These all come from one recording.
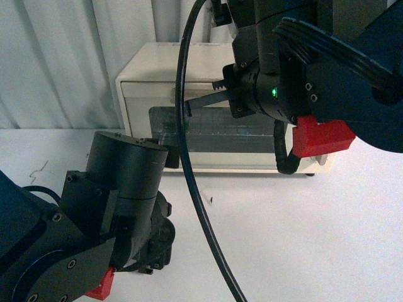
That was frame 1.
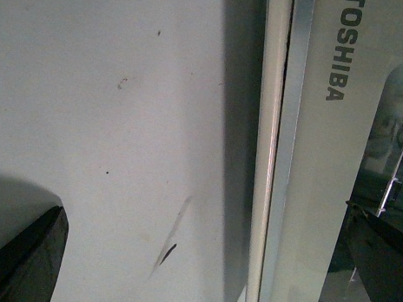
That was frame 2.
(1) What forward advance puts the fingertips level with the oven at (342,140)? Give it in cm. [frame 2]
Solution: 3.4 cm
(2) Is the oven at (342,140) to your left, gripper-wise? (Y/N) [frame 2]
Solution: N
